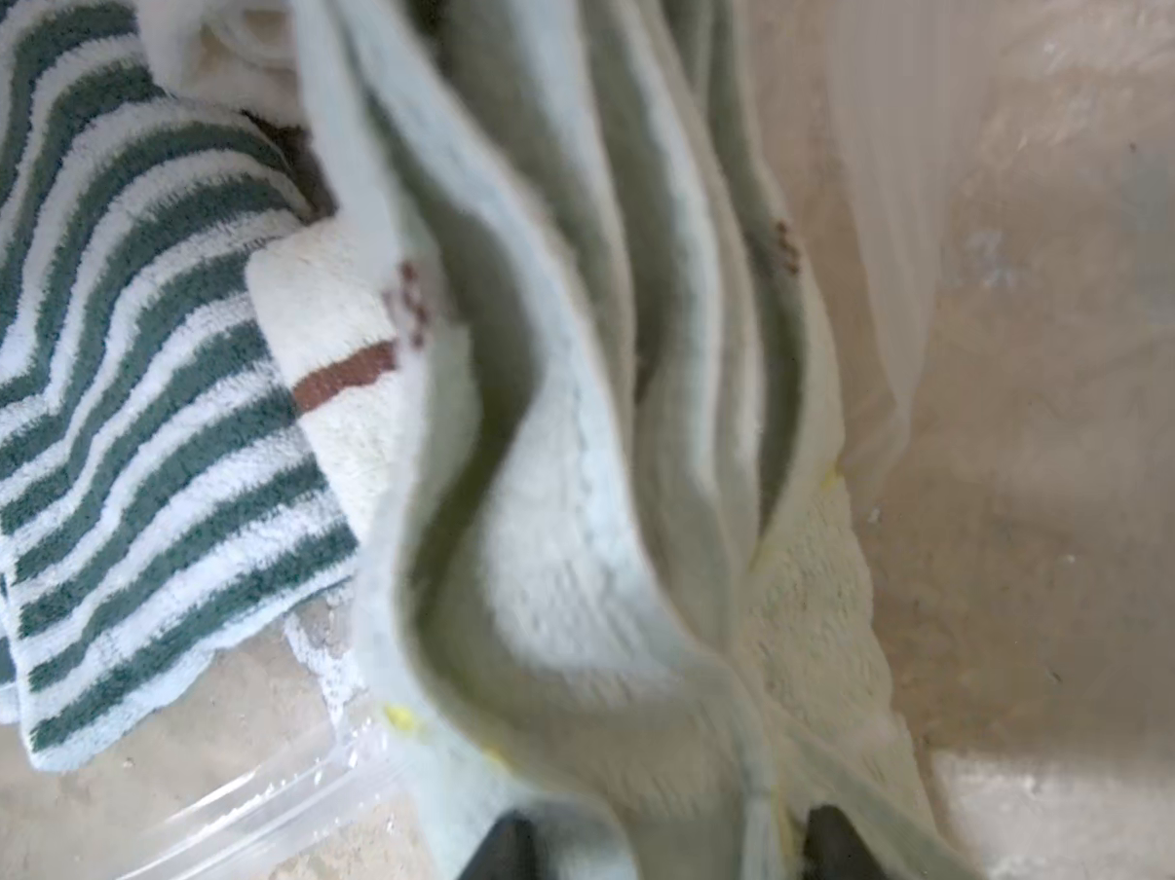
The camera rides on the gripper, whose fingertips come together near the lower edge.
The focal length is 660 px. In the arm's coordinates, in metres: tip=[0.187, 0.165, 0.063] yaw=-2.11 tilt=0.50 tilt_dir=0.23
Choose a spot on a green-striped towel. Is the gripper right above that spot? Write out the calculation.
Green-striped towel: pixel (120, 395)
Spot straight below the gripper: (669, 845)
Error right in the picture ~ -0.141 m
Error up in the picture ~ 0.060 m
Picture right, in the arm's axes = (cos(yaw), sin(yaw)) = (cos(-2.11), sin(-2.11)) = (-0.513, -0.858)
Picture up, in the arm's axes = (-sin(yaw), cos(yaw)) = (0.858, -0.513)
Move = error right * picture right + error up * picture up = -0.141 * (-0.513, -0.858) + 0.060 * (0.858, -0.513) = (0.124, 0.090) m
Target = tip + move = (0.187, 0.165) + (0.124, 0.090) = (0.311, 0.255) m
Length of the move = sqrt(0.124**2 + 0.090**2) = 0.153 m
Lined up (within 0.02 m)? 0.153 >= 0.02, so no
